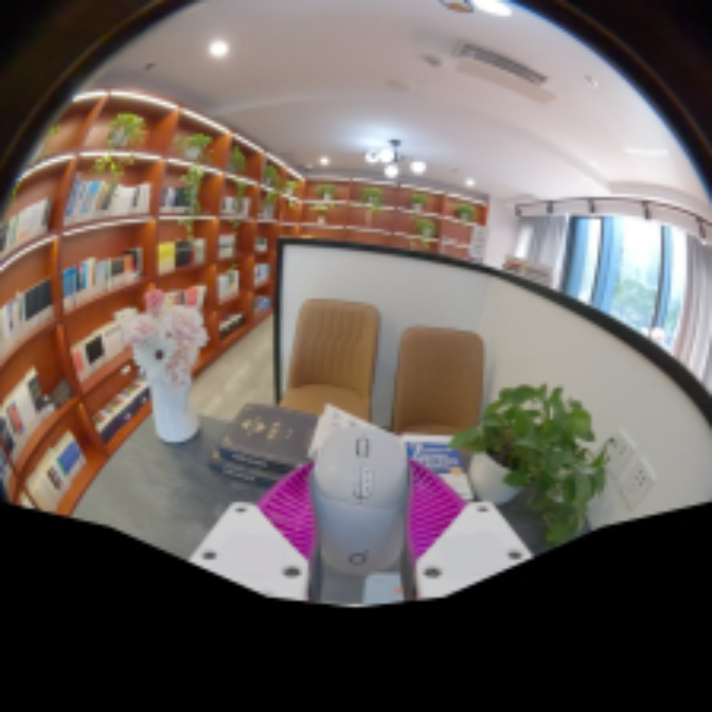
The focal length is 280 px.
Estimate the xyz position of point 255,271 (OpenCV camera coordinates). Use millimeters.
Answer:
(-1277, -1055, 3252)

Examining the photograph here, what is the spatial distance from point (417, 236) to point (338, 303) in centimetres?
341.3

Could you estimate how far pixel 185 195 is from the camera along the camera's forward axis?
5.160 feet

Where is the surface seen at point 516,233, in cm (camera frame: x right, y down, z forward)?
(263.0, -200.3, 370.2)

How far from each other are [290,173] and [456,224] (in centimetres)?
270.6

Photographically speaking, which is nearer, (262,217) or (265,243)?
(262,217)

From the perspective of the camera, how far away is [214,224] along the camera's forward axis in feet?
6.600

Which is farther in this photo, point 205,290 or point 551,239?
point 551,239

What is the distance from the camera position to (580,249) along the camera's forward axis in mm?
2344

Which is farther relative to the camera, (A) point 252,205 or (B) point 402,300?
(A) point 252,205

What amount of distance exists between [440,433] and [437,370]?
0.876ft

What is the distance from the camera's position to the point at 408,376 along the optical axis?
1.094 m

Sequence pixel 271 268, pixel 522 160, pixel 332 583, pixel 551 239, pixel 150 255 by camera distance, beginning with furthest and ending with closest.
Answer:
pixel 271 268, pixel 551 239, pixel 522 160, pixel 150 255, pixel 332 583

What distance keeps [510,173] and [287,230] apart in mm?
3316

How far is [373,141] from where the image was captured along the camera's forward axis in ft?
7.583

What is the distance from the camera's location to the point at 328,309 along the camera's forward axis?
1.346 m

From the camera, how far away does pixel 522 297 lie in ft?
3.222

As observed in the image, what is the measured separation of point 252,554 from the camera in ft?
0.215

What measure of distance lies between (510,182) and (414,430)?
3.386 metres

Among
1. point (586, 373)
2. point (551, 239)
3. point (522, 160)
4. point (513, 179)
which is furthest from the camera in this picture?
point (551, 239)

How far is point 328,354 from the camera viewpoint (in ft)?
4.558

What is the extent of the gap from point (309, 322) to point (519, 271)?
40.17 inches

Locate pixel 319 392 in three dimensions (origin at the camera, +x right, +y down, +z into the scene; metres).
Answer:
(-0.182, 0.181, 1.338)
